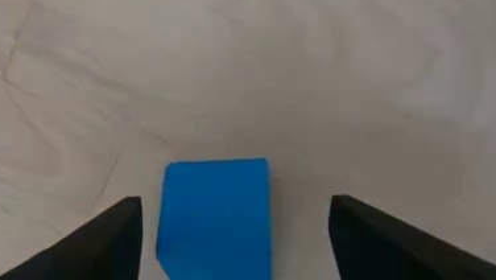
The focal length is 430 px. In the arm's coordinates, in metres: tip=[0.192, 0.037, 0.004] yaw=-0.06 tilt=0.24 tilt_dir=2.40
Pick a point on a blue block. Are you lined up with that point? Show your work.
Blue block: pixel (218, 225)
Going straight down, the gripper lands at: (233, 208)
Gap right in the image ≈ -0.004 m
Gap up in the image ≈ -0.004 m
Image right, in the arm's axes = (cos(yaw), sin(yaw)) = (cos(-0.06), sin(-0.06)) = (0.998, -0.060)
Image up, in the arm's axes = (-sin(yaw), cos(yaw)) = (0.060, 0.998)
Move = gap right * image right + gap up * image up = -0.004 * (0.998, -0.060) + (-0.004) * (0.060, 0.998) = (-0.004, -0.004) m
Target = tip + move = (0.192, 0.037) + (-0.004, -0.004) = (0.188, 0.033) m
Length of the move = sqrt((-0.004)^2 + (-0.004)^2) = 0.006 m
Lined up (within 0.02 m)? 0.006 < 0.02, so yes
